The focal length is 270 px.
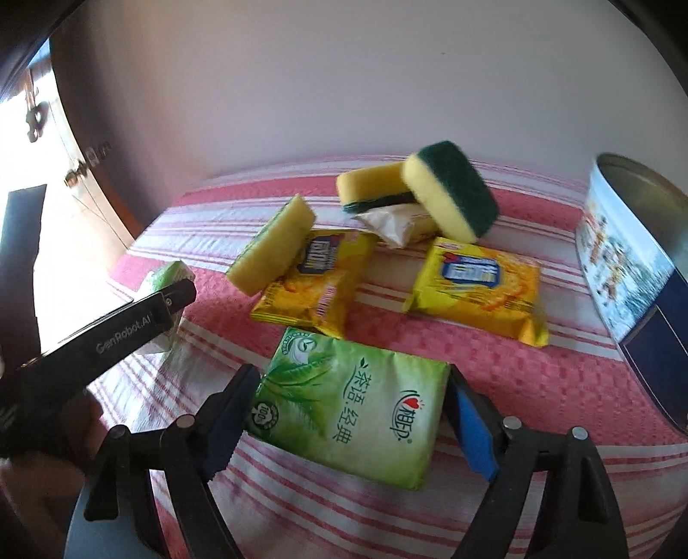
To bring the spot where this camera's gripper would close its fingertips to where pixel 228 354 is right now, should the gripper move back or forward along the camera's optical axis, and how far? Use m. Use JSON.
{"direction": "forward", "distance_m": 0.036}

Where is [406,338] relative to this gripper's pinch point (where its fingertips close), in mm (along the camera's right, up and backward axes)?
(33, 13, -21)

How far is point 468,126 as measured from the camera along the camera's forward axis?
0.858 feet

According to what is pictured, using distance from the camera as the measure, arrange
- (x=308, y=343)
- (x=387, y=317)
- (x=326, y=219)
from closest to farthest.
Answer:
(x=308, y=343) < (x=387, y=317) < (x=326, y=219)

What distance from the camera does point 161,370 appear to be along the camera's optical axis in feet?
0.546

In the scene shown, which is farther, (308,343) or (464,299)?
(464,299)

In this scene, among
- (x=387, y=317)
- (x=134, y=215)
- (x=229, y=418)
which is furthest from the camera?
(x=134, y=215)

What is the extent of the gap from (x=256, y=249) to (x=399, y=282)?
0.095m

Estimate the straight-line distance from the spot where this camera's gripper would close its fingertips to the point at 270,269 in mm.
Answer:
78

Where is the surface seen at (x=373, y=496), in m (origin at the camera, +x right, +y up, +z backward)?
(0.012, -0.092, -0.098)

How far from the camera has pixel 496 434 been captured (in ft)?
0.206

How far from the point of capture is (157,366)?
0.170 meters

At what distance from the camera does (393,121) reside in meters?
0.295

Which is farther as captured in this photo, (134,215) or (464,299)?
(134,215)

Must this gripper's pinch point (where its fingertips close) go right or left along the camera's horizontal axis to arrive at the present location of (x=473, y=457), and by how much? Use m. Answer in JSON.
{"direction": "right", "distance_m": 0.041}

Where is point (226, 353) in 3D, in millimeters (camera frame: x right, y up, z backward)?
(-83, -39, -166)

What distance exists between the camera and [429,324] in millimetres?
153

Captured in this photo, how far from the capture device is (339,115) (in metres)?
0.309

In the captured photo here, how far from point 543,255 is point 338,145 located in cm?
31.3

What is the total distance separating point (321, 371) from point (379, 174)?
0.472 feet

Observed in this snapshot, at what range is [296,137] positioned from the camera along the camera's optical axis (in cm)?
35.6

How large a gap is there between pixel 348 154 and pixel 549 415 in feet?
1.280

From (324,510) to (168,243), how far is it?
359mm

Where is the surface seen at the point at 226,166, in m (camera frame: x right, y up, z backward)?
(-0.235, 0.255, -0.436)

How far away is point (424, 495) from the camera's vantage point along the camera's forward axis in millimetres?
93

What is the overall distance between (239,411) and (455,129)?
36.4cm
